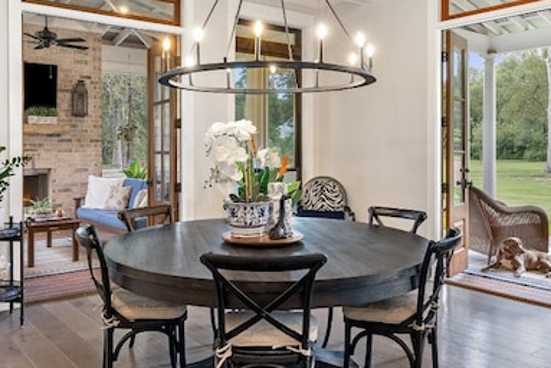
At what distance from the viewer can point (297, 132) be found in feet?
19.8

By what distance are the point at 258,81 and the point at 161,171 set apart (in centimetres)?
146

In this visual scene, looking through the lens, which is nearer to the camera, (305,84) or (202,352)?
(202,352)

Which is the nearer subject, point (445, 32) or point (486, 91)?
point (445, 32)

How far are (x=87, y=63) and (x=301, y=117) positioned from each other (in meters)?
3.95

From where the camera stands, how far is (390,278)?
226 cm

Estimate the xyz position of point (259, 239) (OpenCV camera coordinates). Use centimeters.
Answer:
(-8, 28, 277)

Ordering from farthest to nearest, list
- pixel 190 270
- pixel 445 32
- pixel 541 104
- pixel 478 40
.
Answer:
pixel 541 104
pixel 478 40
pixel 445 32
pixel 190 270

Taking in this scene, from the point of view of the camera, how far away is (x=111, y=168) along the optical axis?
28.9ft

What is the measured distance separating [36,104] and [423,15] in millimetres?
5393

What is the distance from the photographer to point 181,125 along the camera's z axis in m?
4.92

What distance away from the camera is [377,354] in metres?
3.29

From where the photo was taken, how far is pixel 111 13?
14.5 feet

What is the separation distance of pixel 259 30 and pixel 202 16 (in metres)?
2.79

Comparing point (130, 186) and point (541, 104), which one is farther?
point (541, 104)

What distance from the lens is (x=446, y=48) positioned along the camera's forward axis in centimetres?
496

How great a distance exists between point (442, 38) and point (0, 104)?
146 inches

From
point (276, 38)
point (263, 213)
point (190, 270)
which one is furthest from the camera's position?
point (276, 38)

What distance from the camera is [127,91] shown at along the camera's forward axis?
905cm

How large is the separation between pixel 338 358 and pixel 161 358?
1.01 m

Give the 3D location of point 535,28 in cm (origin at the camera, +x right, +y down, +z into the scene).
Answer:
(333, -200, 702)

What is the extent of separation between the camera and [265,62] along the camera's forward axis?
7.78 feet

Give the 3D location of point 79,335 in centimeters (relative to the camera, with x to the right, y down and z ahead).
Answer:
(-127, 98, 356)
